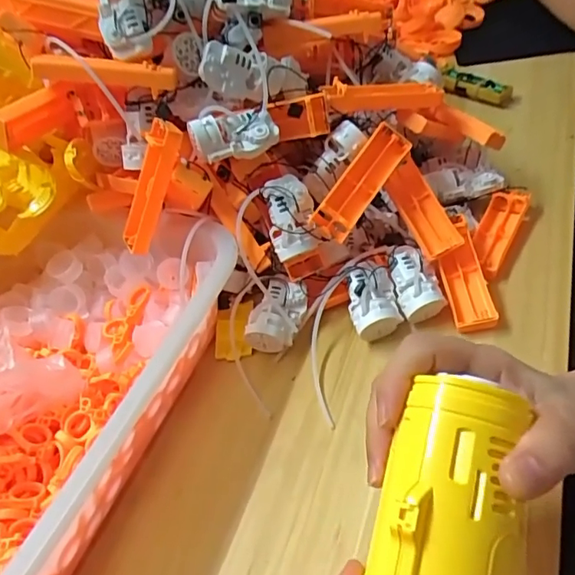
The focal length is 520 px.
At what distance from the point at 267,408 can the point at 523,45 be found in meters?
0.65

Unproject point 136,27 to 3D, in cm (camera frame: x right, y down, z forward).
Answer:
(-11.8, -20.3, 40.2)

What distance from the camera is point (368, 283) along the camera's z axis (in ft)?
1.42

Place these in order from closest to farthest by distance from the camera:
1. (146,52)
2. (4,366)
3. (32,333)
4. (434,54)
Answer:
(4,366) → (146,52) → (32,333) → (434,54)

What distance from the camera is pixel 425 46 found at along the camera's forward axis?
77.5 cm

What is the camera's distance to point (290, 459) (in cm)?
37.8

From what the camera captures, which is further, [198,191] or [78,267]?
[78,267]

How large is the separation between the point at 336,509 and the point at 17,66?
43.6 centimetres

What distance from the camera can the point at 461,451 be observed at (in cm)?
20.7

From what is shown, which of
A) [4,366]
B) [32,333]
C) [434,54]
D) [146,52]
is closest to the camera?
[4,366]

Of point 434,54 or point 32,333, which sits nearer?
point 32,333

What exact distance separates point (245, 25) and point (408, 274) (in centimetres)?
24.9

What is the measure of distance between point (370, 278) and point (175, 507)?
0.23 metres

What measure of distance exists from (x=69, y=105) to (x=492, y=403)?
403 millimetres

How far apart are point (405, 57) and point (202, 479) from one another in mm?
462

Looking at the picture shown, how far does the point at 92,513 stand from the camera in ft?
1.10

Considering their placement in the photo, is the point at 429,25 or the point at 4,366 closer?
the point at 4,366

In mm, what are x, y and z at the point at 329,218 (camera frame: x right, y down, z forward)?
(35, -58, 434)

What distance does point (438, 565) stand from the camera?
0.20 meters

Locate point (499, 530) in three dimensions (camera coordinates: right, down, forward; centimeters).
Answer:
(8.2, 9.4, 20.0)

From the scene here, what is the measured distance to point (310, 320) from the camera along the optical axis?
1.486 ft

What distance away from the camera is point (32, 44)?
42.6 centimetres

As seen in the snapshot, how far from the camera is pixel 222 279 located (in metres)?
0.42
